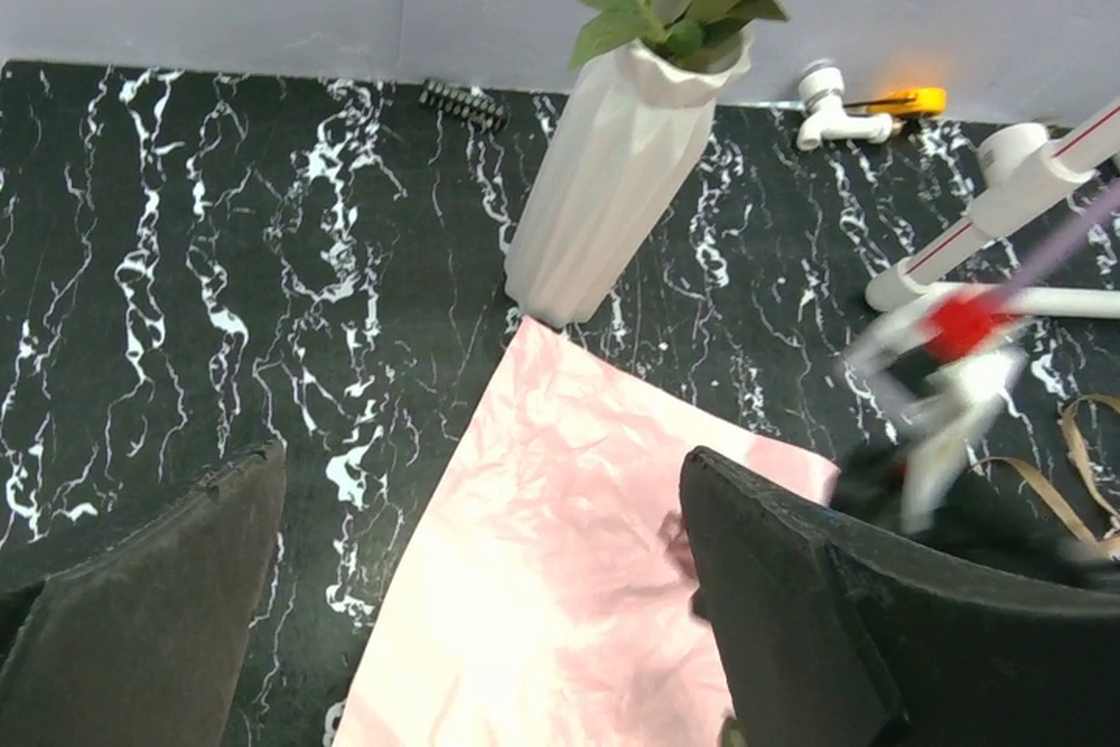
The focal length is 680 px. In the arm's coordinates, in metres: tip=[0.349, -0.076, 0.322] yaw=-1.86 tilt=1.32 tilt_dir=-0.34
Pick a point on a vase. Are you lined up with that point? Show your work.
Vase: pixel (627, 143)
Going straight down, the gripper lands at: (396, 605)
Error right in the image ≈ 0.092 m
Error up in the image ≈ 0.206 m
Image right, in the arm's axes = (cos(yaw), sin(yaw)) = (cos(-1.86), sin(-1.86)) = (-0.285, -0.958)
Image up, in the arm's axes = (-sin(yaw), cos(yaw)) = (0.958, -0.285)
Move = error right * image right + error up * image up = 0.092 * (-0.285, -0.958) + 0.206 * (0.958, -0.285) = (0.171, -0.147) m
Goal = tip + move = (0.349, -0.076) + (0.171, -0.147) = (0.520, -0.223) m
Length of the move = sqrt(0.171^2 + (-0.147)^2) = 0.225 m
Lined up (within 0.02 m)? 0.225 >= 0.02, so no
